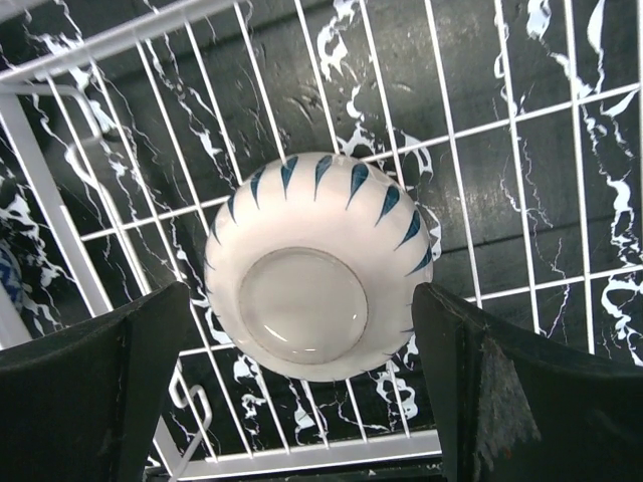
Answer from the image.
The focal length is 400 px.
What's the distance to pixel (415, 452) from the camera position, in m?
Answer: 0.228 meters.
Is the upturned bowl located at (316, 266) farther from the camera than pixel (373, 137)?
Answer: No.
What is the distance between the camera and pixel (315, 400), in m?
Answer: 0.295 meters.
Give the depth of pixel (500, 299) relative to the camera. Measure in m.
Answer: 0.249 meters.
Could you estimate how far pixel (545, 370) is from the camera, in m?
Answer: 0.066 meters.
Answer this for the image: pixel (361, 300) closer to the camera than pixel (384, 51)?
Answer: Yes.
